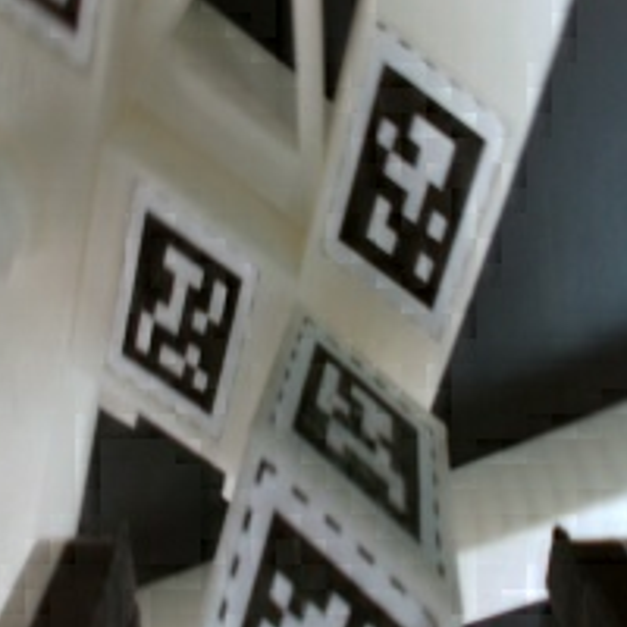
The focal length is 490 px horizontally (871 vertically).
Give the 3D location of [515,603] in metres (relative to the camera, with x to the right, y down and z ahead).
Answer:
(0.083, 0.067, 0.206)

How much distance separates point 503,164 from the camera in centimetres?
9.1

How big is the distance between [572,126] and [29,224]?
176mm

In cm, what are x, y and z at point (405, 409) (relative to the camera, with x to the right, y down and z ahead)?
(1.7, 1.0, 9.1)

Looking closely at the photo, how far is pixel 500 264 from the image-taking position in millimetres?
198

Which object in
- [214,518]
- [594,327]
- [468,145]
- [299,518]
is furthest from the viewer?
[214,518]

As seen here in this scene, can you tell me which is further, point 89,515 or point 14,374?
point 89,515

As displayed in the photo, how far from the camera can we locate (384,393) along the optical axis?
0.09m

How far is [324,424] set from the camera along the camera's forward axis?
0.08m

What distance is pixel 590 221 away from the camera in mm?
192

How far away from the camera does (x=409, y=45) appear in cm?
8.8

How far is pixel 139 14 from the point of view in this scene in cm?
9.7

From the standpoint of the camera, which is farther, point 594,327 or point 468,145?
point 594,327

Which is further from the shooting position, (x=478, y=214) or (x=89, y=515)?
(x=89, y=515)

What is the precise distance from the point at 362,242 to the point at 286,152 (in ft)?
0.06

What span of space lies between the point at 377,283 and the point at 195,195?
37 mm

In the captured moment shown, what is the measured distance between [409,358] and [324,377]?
25 mm

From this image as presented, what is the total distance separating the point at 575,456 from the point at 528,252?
0.05 metres

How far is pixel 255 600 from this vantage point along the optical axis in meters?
0.07

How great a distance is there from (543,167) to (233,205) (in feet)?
0.45

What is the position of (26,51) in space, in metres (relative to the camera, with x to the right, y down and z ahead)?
(-0.053, -0.027, 0.091)

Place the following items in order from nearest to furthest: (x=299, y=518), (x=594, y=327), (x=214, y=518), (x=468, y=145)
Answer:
(x=299, y=518)
(x=468, y=145)
(x=594, y=327)
(x=214, y=518)

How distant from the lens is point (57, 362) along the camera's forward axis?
10.6cm
